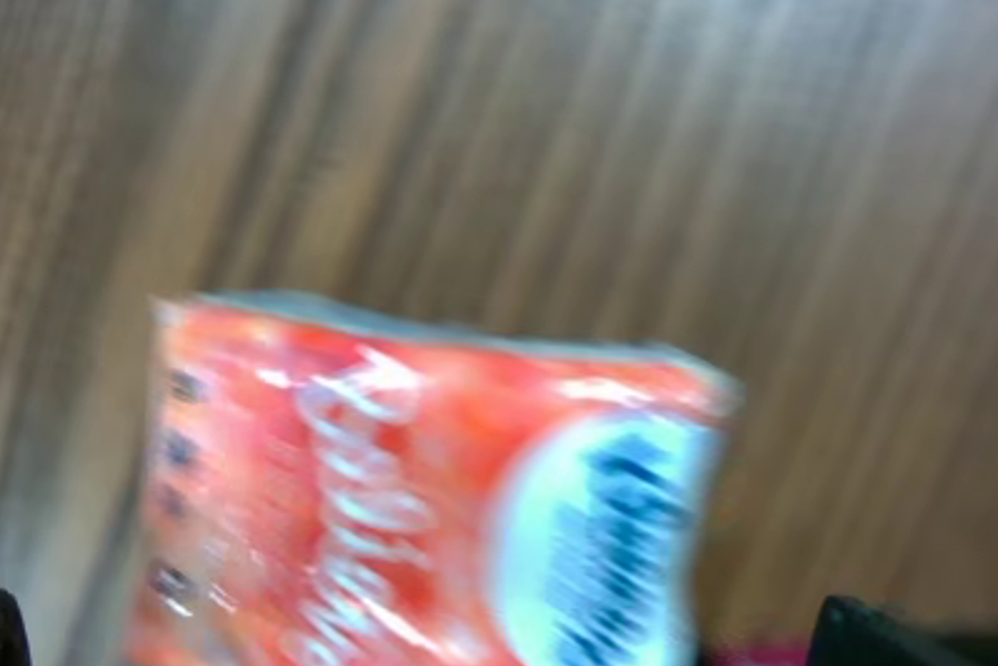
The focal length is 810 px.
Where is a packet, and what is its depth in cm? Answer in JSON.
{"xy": [421, 499], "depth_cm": 10.1}
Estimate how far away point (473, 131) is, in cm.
12.9
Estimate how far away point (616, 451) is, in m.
0.098
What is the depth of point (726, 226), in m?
0.126
